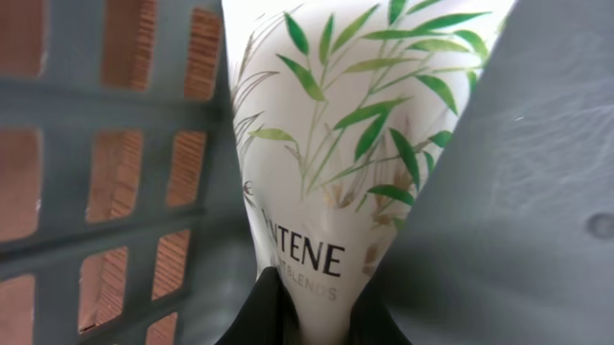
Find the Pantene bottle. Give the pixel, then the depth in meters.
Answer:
(335, 144), 0.069 meters

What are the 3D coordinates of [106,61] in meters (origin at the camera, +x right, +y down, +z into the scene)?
(-0.047, -0.026, 0.072)

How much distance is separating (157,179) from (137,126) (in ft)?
0.066

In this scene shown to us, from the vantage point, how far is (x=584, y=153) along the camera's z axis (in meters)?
0.080

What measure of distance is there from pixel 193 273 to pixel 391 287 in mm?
79

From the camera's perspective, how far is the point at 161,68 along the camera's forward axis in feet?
0.279

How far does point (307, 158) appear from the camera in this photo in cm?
7.1

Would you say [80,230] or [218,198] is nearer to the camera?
[80,230]

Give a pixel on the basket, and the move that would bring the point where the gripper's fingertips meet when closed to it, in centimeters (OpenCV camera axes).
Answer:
[144, 105], offset (-4.4, -5.2, -1.1)

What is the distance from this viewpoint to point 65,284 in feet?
0.280

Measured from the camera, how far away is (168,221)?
10.8 cm

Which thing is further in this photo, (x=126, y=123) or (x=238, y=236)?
(x=238, y=236)

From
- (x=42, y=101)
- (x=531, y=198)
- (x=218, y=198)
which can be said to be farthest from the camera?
(x=218, y=198)

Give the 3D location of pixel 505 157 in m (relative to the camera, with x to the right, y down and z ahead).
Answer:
(0.055, -0.004, 0.086)

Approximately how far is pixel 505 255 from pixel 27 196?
4.87 inches

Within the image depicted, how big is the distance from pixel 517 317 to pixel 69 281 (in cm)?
13.0

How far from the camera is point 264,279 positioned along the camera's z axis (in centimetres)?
8.3

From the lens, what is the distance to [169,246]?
4.44 inches

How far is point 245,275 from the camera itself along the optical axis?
13.5 centimetres
